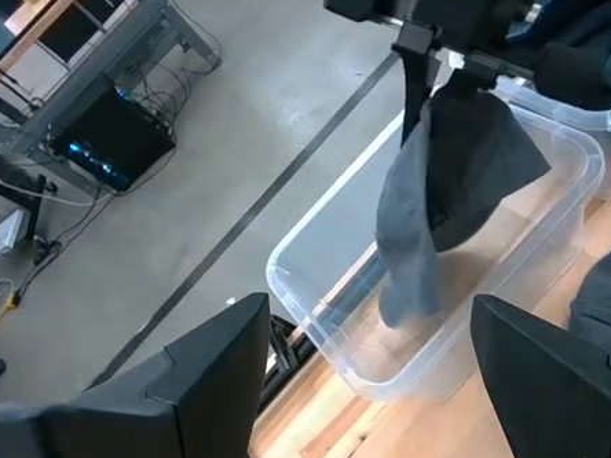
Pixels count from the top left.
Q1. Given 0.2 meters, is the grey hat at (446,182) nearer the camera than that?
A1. No.

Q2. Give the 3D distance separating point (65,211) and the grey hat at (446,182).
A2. 3.23 meters.

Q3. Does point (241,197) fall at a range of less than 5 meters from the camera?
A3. Yes.

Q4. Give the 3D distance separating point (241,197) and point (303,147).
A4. 0.38 meters.

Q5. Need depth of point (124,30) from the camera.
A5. 2.65 meters.

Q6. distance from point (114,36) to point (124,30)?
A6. 0.07 meters.

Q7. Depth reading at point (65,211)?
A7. 3.06 meters.

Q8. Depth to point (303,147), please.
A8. 2.11 meters.

